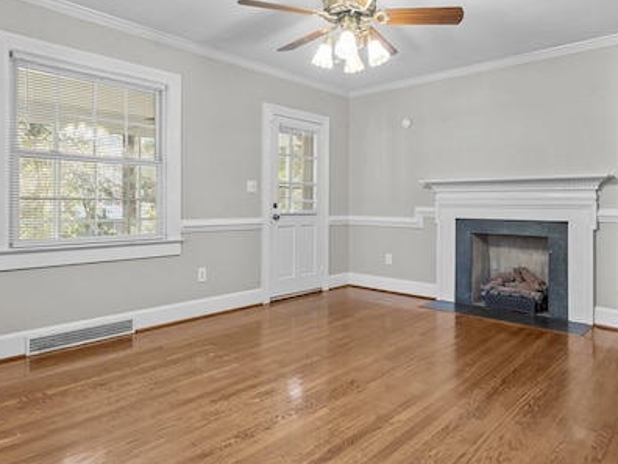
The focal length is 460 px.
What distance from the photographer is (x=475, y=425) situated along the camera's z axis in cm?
218

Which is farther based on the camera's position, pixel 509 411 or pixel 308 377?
pixel 308 377

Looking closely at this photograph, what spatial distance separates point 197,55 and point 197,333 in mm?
2443

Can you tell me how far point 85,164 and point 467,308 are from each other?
11.8 ft

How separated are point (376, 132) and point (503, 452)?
13.5 ft

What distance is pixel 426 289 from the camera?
507 centimetres

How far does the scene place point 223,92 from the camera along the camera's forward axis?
173 inches

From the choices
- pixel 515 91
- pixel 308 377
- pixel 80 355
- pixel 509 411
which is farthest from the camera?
pixel 515 91

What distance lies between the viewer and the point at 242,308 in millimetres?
4635

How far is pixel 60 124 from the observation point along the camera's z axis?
3487mm

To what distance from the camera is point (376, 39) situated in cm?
286

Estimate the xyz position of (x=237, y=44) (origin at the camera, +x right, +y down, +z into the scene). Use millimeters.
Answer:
(-622, -1683, 4095)

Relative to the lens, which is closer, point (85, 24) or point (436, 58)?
point (85, 24)

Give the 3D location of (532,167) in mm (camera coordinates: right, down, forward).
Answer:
(2148, -615, 4214)

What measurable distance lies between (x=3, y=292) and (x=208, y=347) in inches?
54.5

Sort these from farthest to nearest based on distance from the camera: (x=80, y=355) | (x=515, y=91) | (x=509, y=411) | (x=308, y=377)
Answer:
(x=515, y=91), (x=80, y=355), (x=308, y=377), (x=509, y=411)

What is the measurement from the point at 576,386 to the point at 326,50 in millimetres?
2510

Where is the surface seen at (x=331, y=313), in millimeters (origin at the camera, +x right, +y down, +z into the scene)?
(233, 769, 4433)

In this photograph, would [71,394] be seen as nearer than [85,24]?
Yes

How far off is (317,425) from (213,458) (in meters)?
0.50

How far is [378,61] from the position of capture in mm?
2928

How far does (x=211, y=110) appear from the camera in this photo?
170 inches

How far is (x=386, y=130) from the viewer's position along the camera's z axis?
5.38m
